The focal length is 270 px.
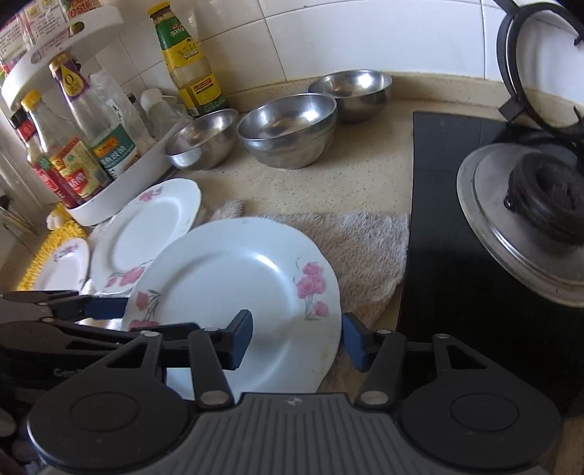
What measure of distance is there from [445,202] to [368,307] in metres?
0.115

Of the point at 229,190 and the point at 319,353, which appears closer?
the point at 319,353

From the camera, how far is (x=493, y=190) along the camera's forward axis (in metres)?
0.186

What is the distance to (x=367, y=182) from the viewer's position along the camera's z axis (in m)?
0.252

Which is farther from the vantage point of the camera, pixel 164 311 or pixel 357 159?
pixel 357 159

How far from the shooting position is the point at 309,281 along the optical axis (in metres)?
0.175

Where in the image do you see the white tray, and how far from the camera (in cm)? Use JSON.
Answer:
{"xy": [120, 190], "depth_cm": 33.0}

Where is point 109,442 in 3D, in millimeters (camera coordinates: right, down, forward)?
(-37, 38, 34)

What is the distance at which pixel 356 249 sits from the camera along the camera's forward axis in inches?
7.98

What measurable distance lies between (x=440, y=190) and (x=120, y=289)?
323 mm

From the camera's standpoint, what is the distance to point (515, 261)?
0.148 m

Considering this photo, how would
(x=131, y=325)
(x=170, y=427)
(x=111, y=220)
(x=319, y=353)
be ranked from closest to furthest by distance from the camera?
1. (x=170, y=427)
2. (x=319, y=353)
3. (x=131, y=325)
4. (x=111, y=220)

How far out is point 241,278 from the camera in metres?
0.200

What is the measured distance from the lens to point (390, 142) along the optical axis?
28.2 centimetres

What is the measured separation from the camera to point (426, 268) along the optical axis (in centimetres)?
17.2

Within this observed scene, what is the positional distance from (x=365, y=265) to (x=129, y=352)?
6.33 inches

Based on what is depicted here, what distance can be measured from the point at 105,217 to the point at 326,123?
0.348 meters

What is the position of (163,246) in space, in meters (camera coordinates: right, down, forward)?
(-0.138, -0.006, 0.266)

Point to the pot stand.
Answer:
(529,66)
